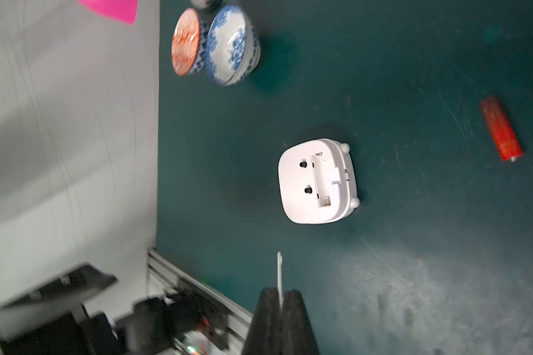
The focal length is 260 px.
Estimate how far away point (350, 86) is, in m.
0.322
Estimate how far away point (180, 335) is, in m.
0.482
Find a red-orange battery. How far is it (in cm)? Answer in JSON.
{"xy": [498, 123], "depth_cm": 21.8}
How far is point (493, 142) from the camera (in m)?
0.226
